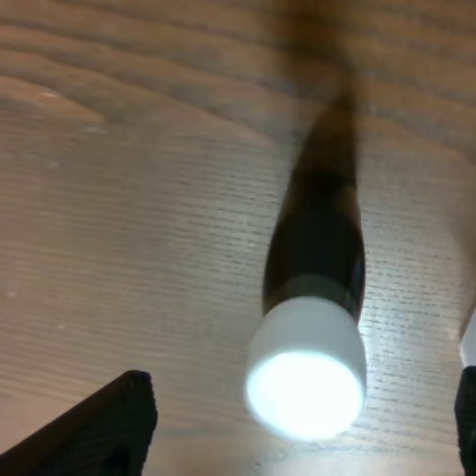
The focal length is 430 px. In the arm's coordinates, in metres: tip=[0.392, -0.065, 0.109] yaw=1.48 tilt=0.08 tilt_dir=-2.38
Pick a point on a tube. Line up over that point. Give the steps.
Tube: pixel (316, 266)
Where the gripper would land: (291, 382)
Offset right in the picture ≈ 0.004 m
Offset up in the picture ≈ 0.011 m
Picture right, in the arm's axes = (cos(yaw), sin(yaw)) = (cos(1.48), sin(1.48)) = (0.091, 0.996)
Picture up, in the arm's axes = (-sin(yaw), cos(yaw)) = (-0.996, 0.091)
Move = offset right × picture right + offset up × picture up = 0.004 × (0.091, 0.996) + 0.011 × (-0.996, 0.091) = (-0.011, 0.005) m
Target = tip + move = (0.392, -0.065) + (-0.011, 0.005) = (0.381, -0.060) m
Distance to move = √((-0.011)² + 0.005²) = 0.012 m
Already lined up (within 0.02 m)? 0.012 < 0.02, so yes
